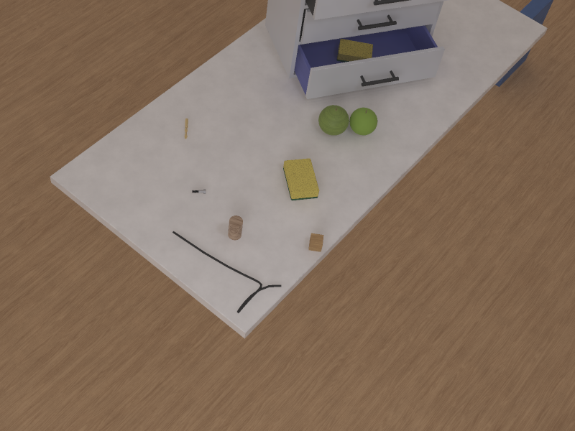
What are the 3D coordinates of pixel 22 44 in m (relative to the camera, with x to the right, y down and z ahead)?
(-1.154, -0.747, 3.666)

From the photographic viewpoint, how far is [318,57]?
2.462 metres

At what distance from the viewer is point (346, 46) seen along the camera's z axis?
2.454 m

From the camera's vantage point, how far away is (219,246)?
2.061 metres

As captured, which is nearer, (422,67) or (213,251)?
(213,251)

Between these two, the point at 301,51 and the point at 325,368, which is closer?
the point at 301,51

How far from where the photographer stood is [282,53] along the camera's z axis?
7.986 ft

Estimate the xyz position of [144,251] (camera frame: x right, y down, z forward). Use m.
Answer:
(-0.346, 0.088, 2.031)

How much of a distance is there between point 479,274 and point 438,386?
520 millimetres

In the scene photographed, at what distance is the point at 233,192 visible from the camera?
2.162 metres

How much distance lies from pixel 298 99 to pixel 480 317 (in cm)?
122.9

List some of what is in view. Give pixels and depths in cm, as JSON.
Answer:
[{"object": "cube", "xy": [315, 242], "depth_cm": 206.1}]

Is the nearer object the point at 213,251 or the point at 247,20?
the point at 213,251

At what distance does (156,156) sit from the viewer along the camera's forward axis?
2.201m

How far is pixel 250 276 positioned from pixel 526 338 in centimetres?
147.1

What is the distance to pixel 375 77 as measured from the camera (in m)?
2.382

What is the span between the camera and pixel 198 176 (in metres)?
2.179

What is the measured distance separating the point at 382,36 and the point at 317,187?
0.643 metres
